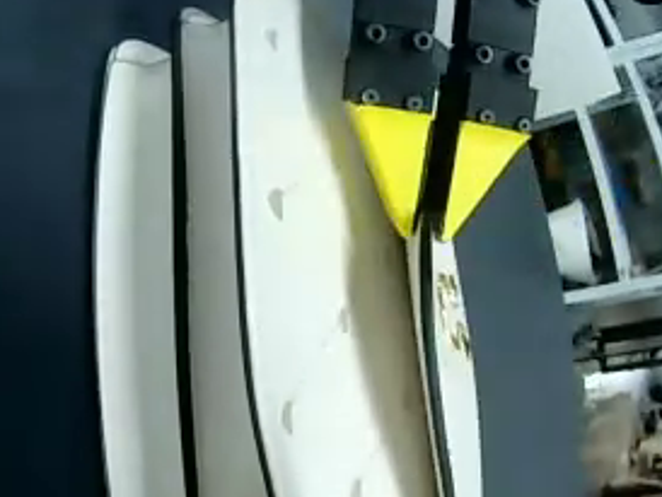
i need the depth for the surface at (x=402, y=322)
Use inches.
6.1

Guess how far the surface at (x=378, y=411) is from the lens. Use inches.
5.2

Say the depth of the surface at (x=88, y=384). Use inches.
4.8

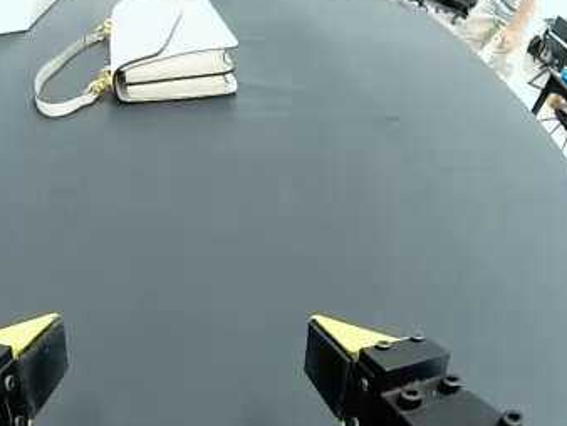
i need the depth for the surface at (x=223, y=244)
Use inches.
10.6

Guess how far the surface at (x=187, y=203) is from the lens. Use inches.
11.1

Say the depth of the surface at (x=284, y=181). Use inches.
12.8

